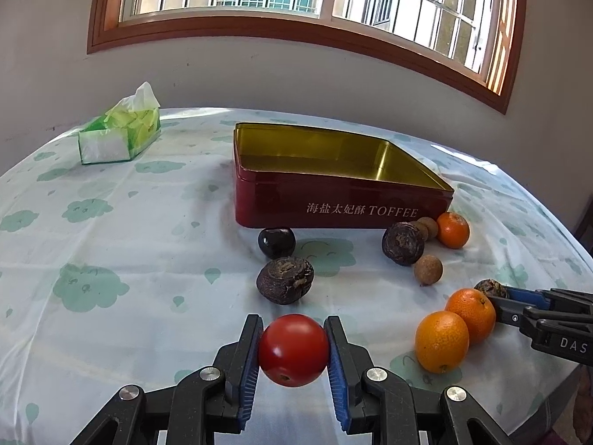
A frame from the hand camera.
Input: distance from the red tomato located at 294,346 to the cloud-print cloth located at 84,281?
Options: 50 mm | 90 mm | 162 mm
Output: 162 mm
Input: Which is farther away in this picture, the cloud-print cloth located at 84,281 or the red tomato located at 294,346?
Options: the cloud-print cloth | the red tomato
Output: the cloud-print cloth
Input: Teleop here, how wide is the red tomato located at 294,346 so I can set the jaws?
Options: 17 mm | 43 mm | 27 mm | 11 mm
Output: 27 mm
